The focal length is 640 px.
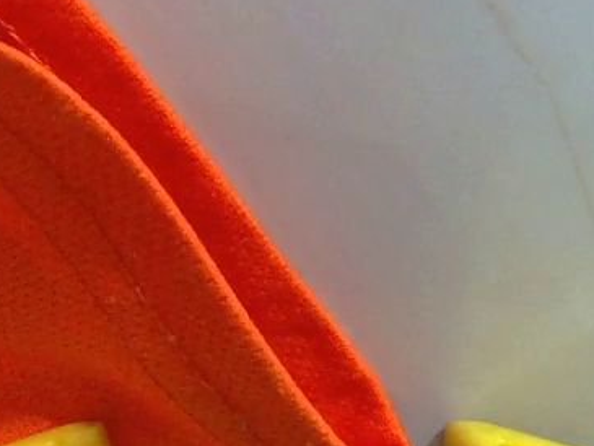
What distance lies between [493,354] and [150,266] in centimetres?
4.9

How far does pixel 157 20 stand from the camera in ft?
0.24

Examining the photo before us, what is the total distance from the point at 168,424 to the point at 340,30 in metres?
0.05

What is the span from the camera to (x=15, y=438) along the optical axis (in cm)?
8.4

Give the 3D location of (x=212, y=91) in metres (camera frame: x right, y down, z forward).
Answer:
(-0.010, -0.016, 0.075)

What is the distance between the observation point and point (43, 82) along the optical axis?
67 millimetres

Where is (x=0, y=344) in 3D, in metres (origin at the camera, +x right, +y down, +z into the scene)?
(-0.038, 0.016, 0.081)

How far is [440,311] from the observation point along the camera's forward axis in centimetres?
8.8

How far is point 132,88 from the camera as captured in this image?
0.07 m

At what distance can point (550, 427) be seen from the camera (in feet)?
0.31

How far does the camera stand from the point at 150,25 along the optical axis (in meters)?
0.07

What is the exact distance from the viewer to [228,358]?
79mm

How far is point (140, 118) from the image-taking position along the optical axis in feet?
0.25

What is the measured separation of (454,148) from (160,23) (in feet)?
0.12

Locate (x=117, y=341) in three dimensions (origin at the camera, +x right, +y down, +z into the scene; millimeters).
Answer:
(-23, 15, 80)

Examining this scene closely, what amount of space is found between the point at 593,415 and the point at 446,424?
20 mm

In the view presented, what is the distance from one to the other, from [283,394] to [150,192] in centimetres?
2.9
